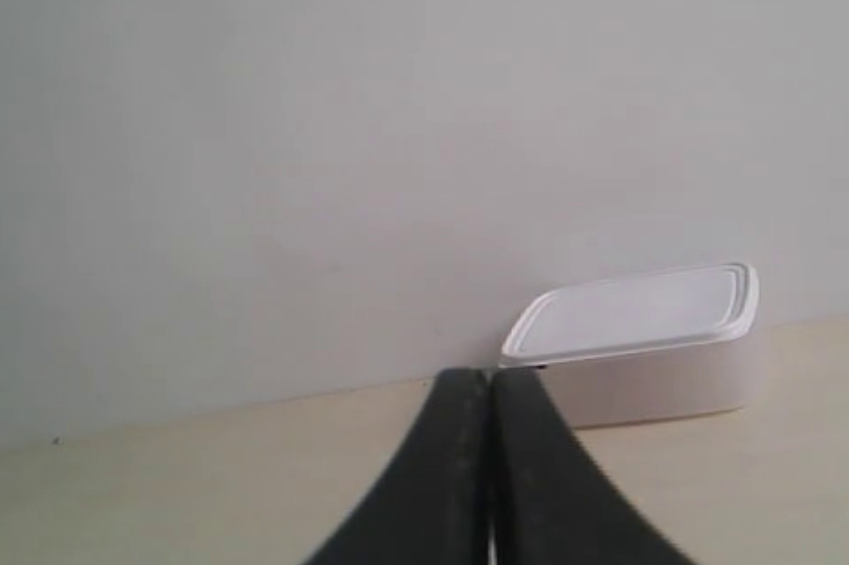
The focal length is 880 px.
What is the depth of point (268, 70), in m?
0.798
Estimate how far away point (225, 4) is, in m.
0.786
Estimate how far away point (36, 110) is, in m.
0.868
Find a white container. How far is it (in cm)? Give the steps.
Pixel: (645, 347)
Edge pixels: (501, 359), (751, 336)
Span in the image = √((751 - 501)² + (359 - 336)²) = 251 px
True span ≈ 18.6 cm
Distance from the camera = focal length · true span / span in the image = 880 · 18.6 / 251 = 65.2 cm
